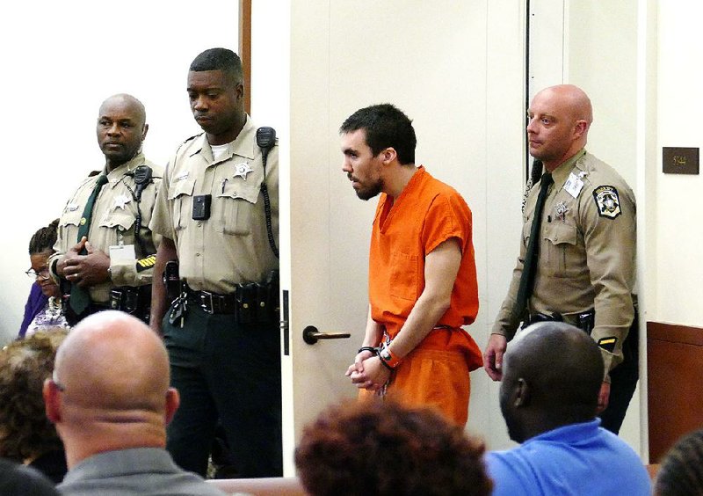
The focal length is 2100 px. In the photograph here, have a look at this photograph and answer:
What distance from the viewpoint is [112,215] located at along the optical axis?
8.75 meters

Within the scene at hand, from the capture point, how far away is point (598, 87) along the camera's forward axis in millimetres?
8461

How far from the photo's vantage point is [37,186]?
1201 centimetres

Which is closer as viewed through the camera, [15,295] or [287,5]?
[287,5]

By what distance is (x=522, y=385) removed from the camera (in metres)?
3.96

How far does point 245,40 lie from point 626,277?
3.99 m

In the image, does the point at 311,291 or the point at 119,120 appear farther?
the point at 119,120

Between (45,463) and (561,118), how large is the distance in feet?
10.6

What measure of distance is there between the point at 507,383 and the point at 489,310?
12.0 ft

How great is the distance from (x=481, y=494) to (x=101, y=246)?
6562 mm

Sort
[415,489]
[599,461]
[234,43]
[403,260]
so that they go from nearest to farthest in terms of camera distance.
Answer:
[415,489], [599,461], [403,260], [234,43]

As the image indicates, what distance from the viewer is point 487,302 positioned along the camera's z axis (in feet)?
25.2

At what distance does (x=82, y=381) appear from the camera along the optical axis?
3.13m

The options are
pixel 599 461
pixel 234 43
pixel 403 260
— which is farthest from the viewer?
pixel 234 43

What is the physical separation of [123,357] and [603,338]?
332cm

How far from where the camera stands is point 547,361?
3.95m

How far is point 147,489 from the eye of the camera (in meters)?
2.94

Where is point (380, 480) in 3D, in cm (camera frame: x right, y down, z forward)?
(3, 24, 220)

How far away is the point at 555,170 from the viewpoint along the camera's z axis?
6.83 m

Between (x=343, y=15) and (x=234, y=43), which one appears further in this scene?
(x=234, y=43)

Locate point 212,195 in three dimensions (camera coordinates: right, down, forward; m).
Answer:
(-0.48, -0.18, 7.16)

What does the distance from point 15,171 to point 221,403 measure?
5.49m

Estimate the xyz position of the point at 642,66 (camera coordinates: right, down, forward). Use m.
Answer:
(0.94, -0.59, 6.78)
